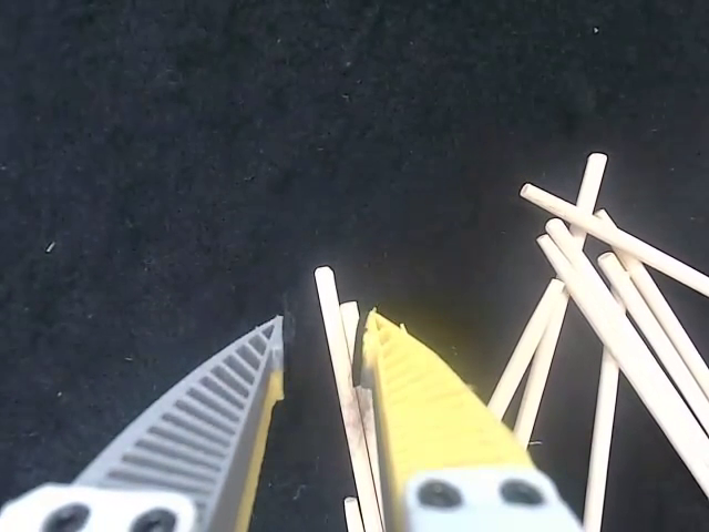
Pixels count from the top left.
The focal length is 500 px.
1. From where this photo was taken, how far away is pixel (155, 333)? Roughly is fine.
approx. 15 centimeters
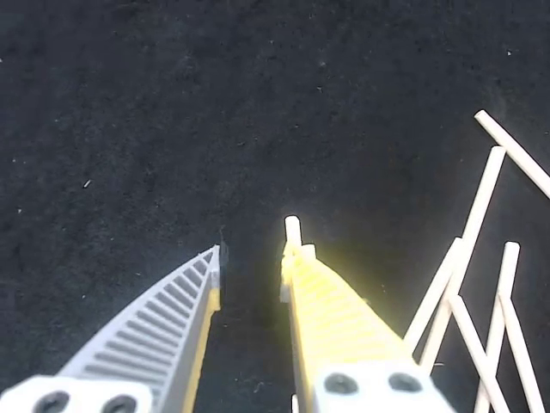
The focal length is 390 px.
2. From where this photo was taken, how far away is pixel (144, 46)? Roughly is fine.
approx. 15 centimeters
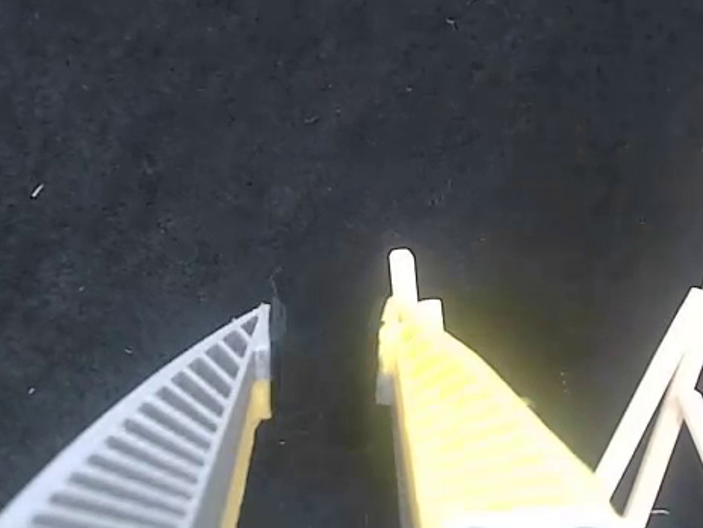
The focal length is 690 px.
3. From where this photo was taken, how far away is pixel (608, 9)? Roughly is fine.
approx. 16 centimeters
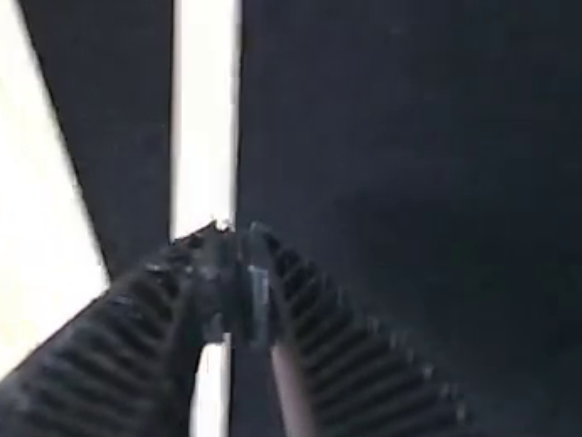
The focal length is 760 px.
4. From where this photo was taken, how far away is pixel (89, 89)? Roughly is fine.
approx. 16 centimeters
